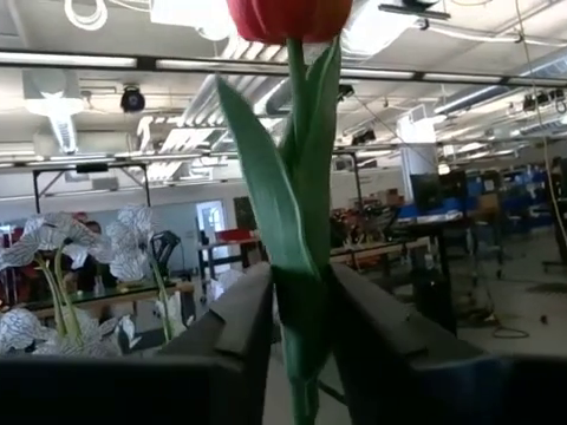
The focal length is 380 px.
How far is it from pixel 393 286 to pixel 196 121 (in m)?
2.967

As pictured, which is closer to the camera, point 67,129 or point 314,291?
point 314,291

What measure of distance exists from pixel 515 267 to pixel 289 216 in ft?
18.562

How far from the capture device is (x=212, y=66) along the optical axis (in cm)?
301.1

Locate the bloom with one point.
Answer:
(289, 14)

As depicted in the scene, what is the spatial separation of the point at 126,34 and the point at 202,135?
159.3 cm

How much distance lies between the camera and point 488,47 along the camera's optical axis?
435.0 centimetres

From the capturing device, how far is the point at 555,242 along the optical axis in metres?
4.887

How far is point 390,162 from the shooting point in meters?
5.108

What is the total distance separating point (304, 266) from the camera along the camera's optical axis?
0.286ft

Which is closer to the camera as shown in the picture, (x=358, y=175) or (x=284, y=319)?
(x=284, y=319)

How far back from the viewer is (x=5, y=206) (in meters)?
4.211

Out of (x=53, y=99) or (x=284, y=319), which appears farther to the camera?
(x=53, y=99)

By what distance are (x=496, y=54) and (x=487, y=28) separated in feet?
2.114

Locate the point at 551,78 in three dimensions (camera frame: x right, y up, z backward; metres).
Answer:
(3.183, 1.598, -4.660)

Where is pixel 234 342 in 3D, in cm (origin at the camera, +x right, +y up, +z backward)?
(-0.8, -2.1, -6.2)

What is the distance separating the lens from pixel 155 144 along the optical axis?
4.791m

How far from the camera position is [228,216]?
16.524 ft
